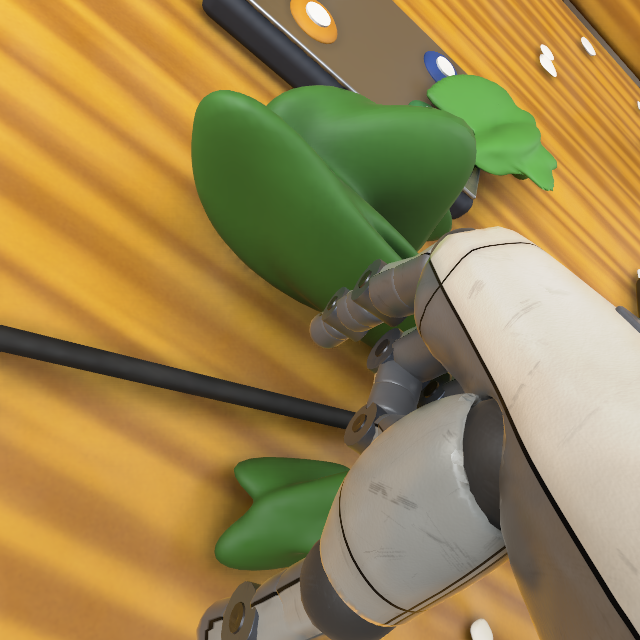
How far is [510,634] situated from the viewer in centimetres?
31.5

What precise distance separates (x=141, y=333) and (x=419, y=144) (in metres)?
0.144

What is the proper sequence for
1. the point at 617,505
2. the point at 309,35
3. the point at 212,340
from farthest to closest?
1. the point at 309,35
2. the point at 212,340
3. the point at 617,505

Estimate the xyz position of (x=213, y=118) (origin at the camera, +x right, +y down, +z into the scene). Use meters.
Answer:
(-0.037, -0.071, 0.209)

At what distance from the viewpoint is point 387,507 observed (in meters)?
0.101

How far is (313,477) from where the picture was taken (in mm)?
263

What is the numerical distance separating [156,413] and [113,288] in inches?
2.25

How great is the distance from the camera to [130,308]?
0.258 m

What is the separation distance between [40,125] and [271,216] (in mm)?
116

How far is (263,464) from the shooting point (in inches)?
10.00

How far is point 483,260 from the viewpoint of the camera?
0.397 ft

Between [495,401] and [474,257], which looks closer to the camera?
[495,401]

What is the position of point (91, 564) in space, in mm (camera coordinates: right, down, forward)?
(-81, 87, 211)

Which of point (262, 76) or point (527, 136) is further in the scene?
point (527, 136)

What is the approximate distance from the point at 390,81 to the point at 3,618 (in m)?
0.365

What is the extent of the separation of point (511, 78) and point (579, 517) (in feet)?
2.005

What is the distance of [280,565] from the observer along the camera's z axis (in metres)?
0.245

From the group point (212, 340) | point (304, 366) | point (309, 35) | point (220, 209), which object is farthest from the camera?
point (309, 35)

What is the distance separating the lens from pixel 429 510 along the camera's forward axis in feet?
0.316

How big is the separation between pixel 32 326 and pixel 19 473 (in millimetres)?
56

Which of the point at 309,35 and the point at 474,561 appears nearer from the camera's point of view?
the point at 474,561

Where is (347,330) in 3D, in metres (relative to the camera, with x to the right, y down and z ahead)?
(0.009, 0.004, 0.206)

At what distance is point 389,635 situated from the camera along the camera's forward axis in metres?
0.272
